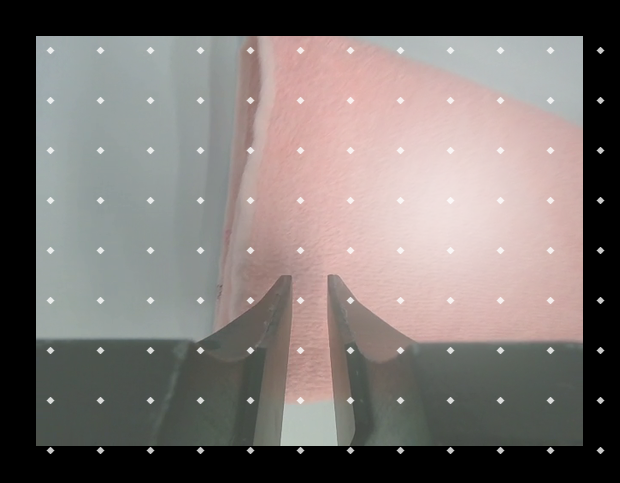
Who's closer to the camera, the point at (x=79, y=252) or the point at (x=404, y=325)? The point at (x=79, y=252)
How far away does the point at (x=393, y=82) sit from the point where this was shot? Approximately 17.2 cm
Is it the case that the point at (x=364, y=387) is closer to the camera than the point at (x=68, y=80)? Yes
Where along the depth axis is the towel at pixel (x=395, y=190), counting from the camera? Approximately 18.2 cm
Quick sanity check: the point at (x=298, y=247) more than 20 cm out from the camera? No
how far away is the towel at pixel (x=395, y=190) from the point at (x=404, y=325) Approximately 7.6 cm
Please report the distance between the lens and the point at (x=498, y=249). Approximately 21.7 cm
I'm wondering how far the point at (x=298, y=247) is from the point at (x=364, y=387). Approximately 10.2 cm
